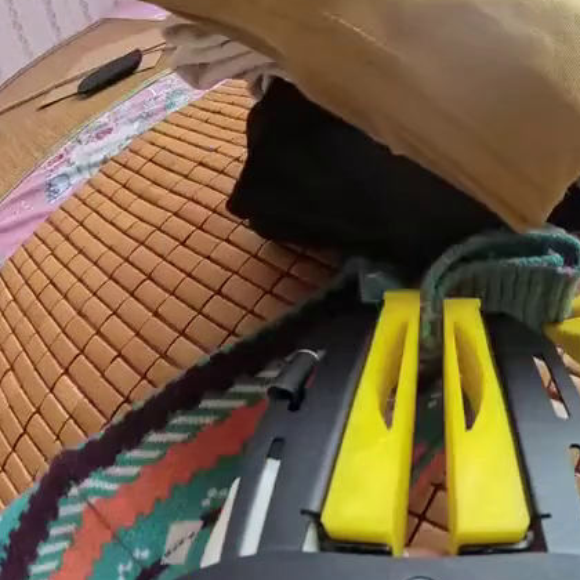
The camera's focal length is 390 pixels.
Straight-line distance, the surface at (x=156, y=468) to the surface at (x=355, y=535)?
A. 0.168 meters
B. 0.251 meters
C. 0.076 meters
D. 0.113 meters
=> B
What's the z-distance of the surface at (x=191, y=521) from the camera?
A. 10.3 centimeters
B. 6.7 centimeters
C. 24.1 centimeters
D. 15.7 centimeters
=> C
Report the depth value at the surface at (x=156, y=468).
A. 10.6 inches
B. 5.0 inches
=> A
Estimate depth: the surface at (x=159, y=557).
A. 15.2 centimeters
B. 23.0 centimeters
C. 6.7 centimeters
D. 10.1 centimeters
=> B
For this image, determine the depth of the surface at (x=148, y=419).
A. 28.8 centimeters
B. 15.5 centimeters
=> A
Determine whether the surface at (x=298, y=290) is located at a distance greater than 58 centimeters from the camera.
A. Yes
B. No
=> B
